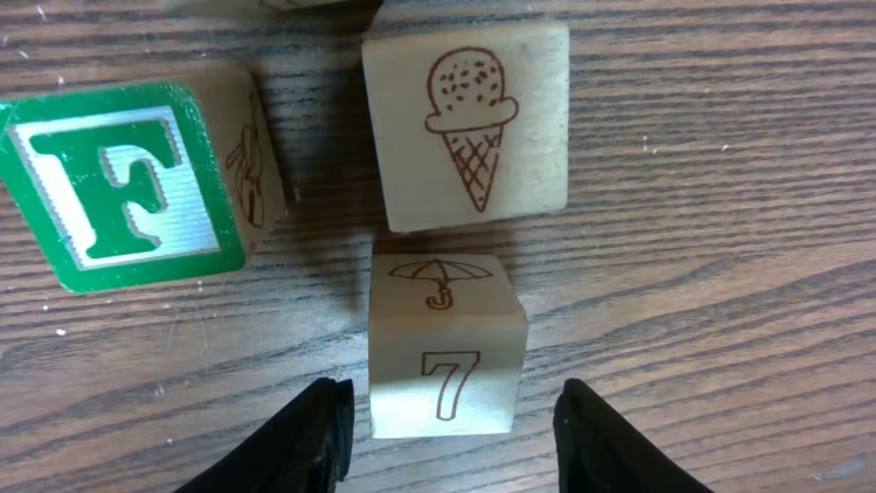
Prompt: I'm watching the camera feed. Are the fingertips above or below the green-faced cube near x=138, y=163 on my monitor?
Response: below

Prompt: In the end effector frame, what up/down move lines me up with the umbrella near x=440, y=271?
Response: 2.3 centimetres up

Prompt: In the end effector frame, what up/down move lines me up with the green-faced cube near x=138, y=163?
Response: 5.5 centimetres up

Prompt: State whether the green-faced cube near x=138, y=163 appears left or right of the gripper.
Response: left

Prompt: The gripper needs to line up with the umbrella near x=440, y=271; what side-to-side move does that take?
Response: 0.1 centimetres to the right

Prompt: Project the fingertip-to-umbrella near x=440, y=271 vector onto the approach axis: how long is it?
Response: 1.7 centimetres

